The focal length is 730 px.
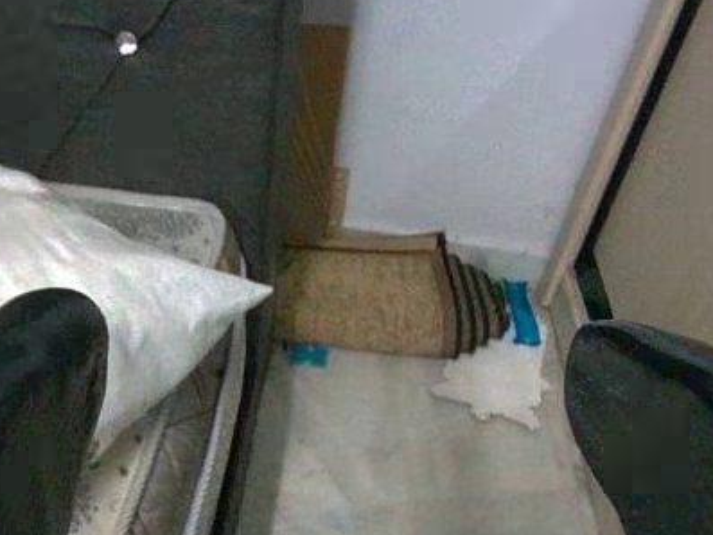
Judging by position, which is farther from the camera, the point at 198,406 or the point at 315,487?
the point at 315,487

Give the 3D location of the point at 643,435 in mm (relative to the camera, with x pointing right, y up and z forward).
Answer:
(33, -20, 87)

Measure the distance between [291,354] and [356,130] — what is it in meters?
0.360

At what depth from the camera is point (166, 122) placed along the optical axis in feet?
2.191

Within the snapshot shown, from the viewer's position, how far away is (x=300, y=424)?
1016 millimetres

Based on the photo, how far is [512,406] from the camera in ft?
3.589

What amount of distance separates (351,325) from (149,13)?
60.5 centimetres

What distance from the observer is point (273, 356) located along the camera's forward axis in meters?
1.104

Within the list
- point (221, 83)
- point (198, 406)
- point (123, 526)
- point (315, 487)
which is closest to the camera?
point (123, 526)

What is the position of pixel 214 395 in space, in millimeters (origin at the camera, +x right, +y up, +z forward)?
(-117, -106, 592)

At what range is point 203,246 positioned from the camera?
2.177ft

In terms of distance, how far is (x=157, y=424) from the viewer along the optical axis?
508 millimetres

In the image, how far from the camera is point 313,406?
3.420ft

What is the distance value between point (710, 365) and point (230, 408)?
586mm

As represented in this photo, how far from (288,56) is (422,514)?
598 mm

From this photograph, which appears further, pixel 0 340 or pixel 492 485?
pixel 492 485

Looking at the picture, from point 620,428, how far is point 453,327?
1045mm

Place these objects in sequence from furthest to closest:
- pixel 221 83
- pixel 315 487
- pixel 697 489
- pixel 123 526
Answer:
pixel 315 487 > pixel 221 83 > pixel 123 526 > pixel 697 489

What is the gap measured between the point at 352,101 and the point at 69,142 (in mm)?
526

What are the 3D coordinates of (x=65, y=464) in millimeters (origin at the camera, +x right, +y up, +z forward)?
(-34, -23, 83)

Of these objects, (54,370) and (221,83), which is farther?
(221,83)

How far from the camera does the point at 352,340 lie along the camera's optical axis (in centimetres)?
111.4

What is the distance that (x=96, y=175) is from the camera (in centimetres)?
70.1
